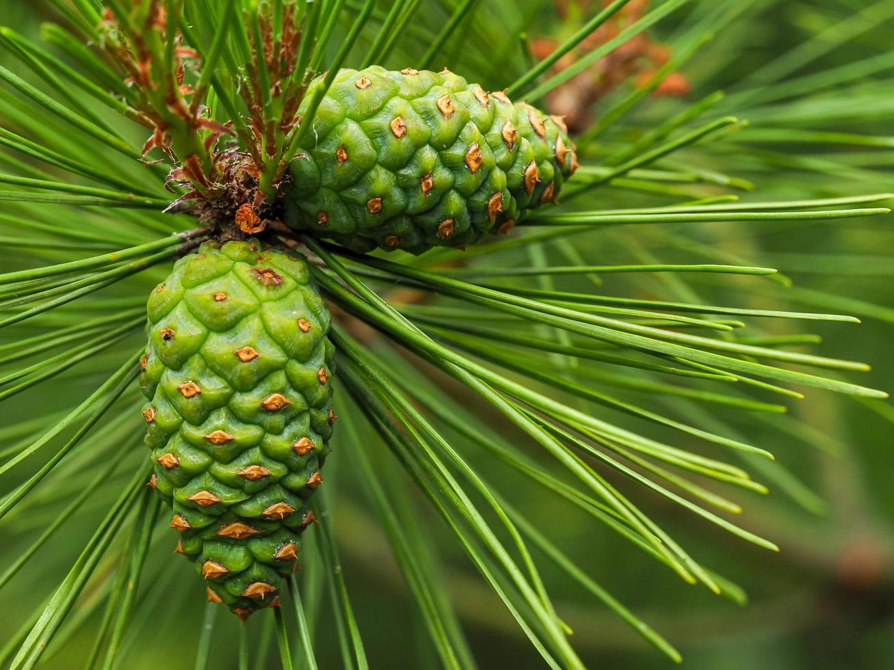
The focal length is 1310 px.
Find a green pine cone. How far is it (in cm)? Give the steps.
Location: (239, 411)
Edge pixels: (236, 242), (241, 614)
Size in the image = √((241 − 236)² + (614 − 242)²) = 372 px
True size ≈ 5.3 cm
Distance = focal length × true size / size in the image = 1310 × 5.3 / 372 = 18.7 cm
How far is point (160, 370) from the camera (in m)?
0.187
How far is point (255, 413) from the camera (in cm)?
18.3
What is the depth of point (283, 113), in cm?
17.9
